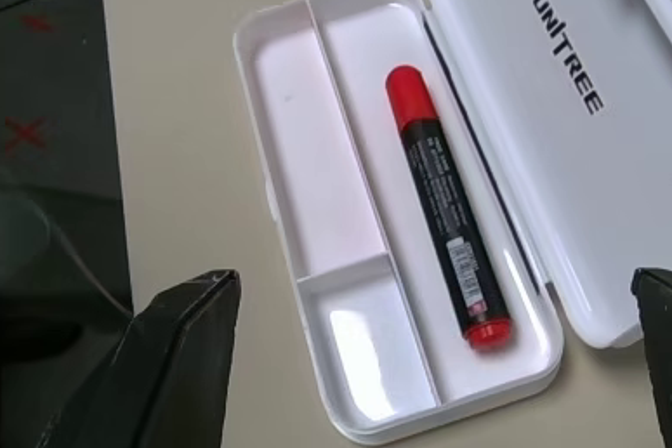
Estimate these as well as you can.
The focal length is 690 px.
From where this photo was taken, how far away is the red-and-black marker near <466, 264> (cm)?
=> approximately 24.1 cm
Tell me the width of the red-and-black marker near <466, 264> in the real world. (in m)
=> approximately 0.016 m
